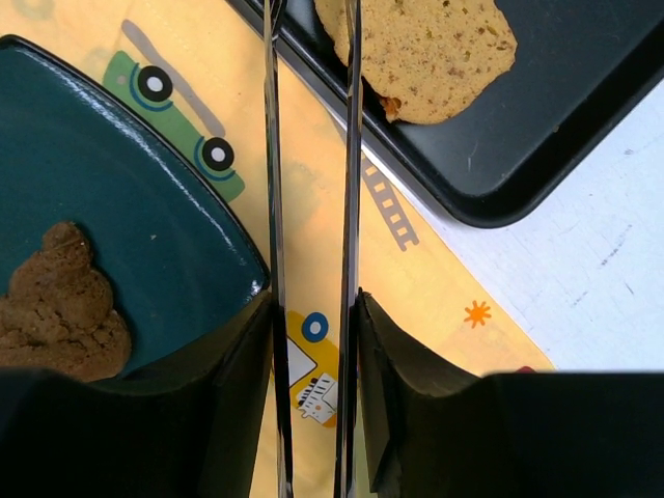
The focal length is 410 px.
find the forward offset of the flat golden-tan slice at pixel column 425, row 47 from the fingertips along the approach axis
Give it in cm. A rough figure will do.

About 13cm, forward only.

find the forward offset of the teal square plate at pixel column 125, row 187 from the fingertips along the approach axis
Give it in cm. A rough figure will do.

About 7cm, forward only.

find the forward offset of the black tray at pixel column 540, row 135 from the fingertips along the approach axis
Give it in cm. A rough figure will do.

About 13cm, forward only.

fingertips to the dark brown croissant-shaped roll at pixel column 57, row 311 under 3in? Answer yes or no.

no

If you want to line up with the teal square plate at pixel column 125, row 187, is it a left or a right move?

Left.

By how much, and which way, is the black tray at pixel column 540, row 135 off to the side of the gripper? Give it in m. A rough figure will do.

Around 0.13m right.

